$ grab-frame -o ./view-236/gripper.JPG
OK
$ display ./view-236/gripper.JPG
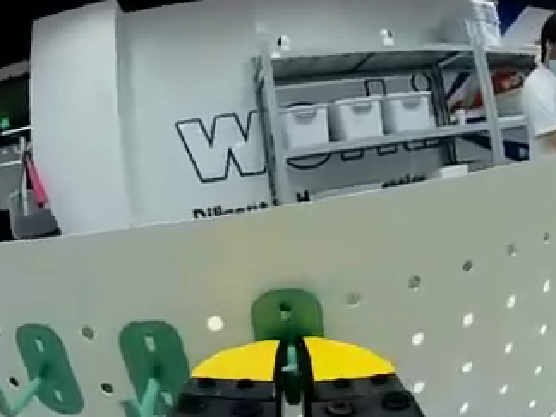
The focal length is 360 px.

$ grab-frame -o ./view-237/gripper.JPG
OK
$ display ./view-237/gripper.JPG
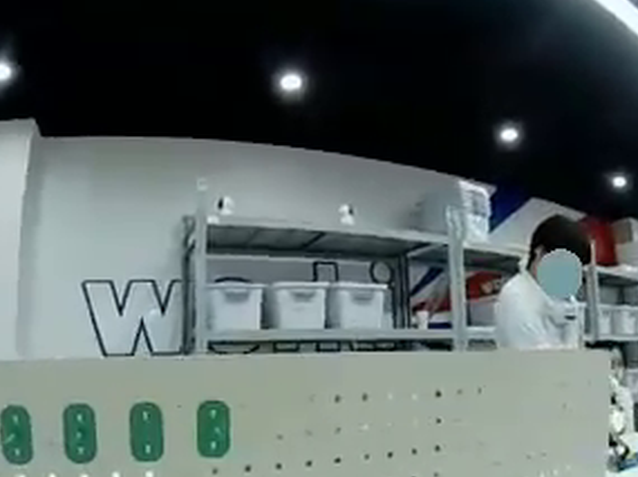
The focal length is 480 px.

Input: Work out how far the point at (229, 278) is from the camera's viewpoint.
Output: 285 centimeters or so.
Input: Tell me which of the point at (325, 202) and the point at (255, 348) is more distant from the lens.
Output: My answer is the point at (325, 202).
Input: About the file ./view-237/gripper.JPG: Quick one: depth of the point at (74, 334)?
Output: Roughly 242 centimeters.
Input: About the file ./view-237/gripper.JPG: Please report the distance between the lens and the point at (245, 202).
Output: That's 304 centimeters.
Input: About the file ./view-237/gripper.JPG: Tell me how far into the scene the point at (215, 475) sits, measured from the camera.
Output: 32 centimeters or so.
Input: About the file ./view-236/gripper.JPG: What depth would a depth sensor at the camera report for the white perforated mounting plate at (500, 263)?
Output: Maybe 14 centimeters.
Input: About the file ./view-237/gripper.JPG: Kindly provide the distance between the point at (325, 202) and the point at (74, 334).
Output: Around 183 centimeters.
